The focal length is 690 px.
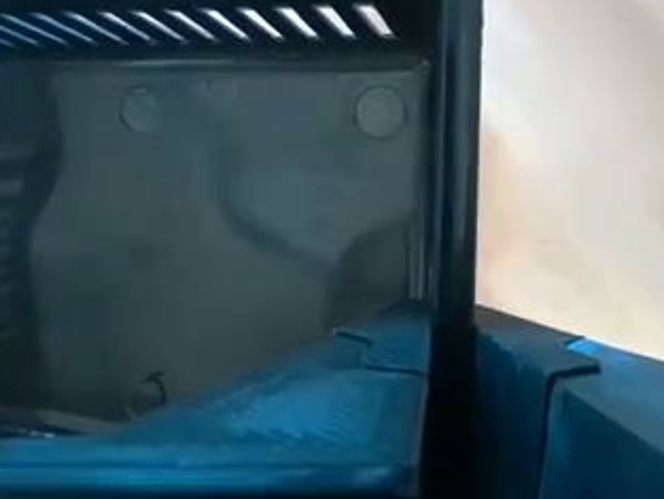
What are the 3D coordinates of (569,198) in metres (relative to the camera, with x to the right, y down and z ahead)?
(0.120, -0.026, 0.339)

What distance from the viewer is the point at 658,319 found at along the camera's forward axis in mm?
320

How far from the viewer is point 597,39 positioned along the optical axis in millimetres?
331

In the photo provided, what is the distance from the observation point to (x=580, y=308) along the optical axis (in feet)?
1.107

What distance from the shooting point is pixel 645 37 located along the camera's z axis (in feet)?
1.051

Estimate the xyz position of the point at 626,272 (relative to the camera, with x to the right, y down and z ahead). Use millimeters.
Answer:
(144, 11, 327)

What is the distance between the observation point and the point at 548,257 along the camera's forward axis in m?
0.345

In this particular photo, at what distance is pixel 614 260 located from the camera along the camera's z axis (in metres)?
0.329

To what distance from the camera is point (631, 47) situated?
1.062ft

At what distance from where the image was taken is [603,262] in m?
0.332

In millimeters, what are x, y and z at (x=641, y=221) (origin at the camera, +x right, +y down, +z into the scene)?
(150, -13, 323)

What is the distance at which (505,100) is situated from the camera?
0.354 meters
